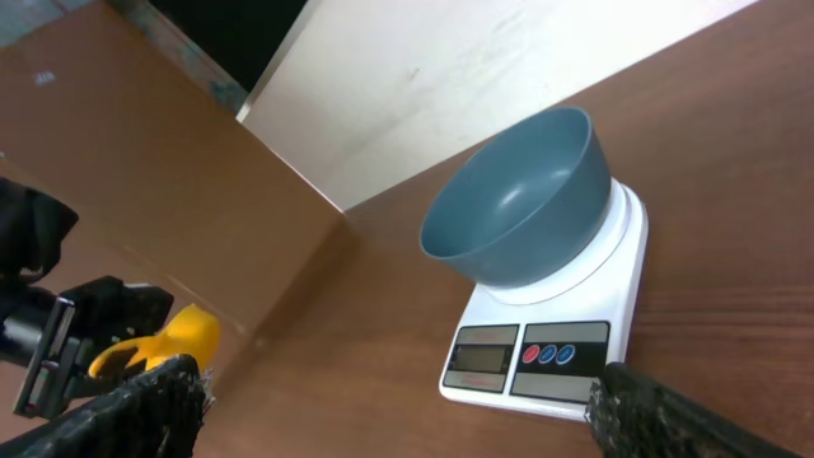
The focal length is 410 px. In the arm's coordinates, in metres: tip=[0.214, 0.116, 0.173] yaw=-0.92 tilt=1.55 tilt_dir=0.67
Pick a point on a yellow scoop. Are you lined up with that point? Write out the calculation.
Yellow scoop: at (187, 336)
Going straight down, the gripper lands: below the image
Offset right in the image ~ -0.223 m
Offset up in the image ~ 0.179 m
Image right, in the arm's axes = (cos(yaw), sin(yaw)) = (cos(-0.92), sin(-0.92)) = (0.606, -0.796)
Image up, in the arm's axes = (-sin(yaw), cos(yaw)) = (0.796, 0.606)
Move = offset right * image right + offset up * image up = -0.223 * (0.606, -0.796) + 0.179 * (0.796, 0.606) = (0.007, 0.286) m
New position = tip + move = (0.214, 0.116) + (0.007, 0.286) = (0.221, 0.402) m
Distance to move = sqrt(0.007**2 + 0.286**2) = 0.286 m
Lined up (within 0.02 m)? 0.286 >= 0.02, so no
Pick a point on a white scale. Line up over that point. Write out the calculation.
White scale: at (541, 335)
Going straight down, the gripper lands: below the image
Offset right in the image ~ -0.016 m
Offset up in the image ~ 0.168 m
Image right, in the arm's axes = (cos(yaw), sin(yaw)) = (cos(-0.92), sin(-0.92)) = (0.606, -0.796)
Image up, in the arm's axes = (-sin(yaw), cos(yaw)) = (0.796, 0.606)
Move = offset right * image right + offset up * image up = -0.016 * (0.606, -0.796) + 0.168 * (0.796, 0.606) = (0.124, 0.115) m
New position = tip + move = (0.214, 0.116) + (0.124, 0.115) = (0.338, 0.231) m
Distance to move = sqrt(0.124**2 + 0.115**2) = 0.169 m
Lined up before the move (within 0.02 m)? 0.169 >= 0.02, so no
